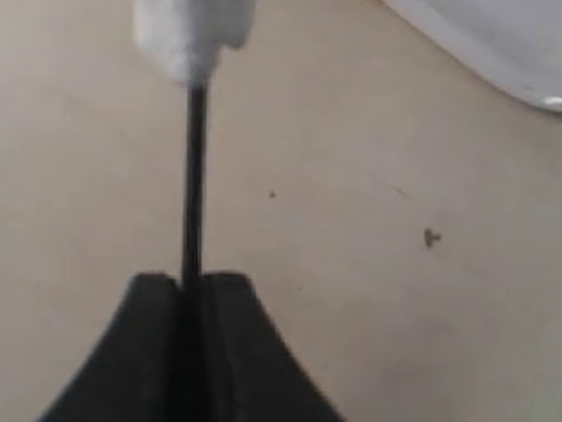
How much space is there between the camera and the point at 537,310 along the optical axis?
0.806 ft

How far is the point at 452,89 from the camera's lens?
248 mm

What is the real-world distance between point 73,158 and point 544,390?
5.61 inches

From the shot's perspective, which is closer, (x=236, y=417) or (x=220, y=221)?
(x=236, y=417)

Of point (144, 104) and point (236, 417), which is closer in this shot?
point (236, 417)

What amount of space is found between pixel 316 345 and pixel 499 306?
4.9 centimetres

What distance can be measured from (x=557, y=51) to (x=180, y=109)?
104 mm

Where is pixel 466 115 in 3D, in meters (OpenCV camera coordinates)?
(0.050, -0.026, 0.247)

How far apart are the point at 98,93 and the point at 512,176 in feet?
0.39

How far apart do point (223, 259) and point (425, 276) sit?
0.180 feet

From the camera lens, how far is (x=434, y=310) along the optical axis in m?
0.25

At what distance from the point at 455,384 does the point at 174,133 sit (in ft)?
0.33

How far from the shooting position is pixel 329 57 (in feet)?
0.83

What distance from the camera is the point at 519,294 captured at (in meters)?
0.25

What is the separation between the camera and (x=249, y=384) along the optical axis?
90 mm

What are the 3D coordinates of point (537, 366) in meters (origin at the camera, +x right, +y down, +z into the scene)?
(0.065, 0.039, 0.246)

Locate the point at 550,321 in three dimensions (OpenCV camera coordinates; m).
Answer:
(0.069, 0.028, 0.245)

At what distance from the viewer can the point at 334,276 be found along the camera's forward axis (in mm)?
252

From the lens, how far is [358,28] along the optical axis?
0.25m

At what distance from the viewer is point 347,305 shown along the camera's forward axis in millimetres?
251
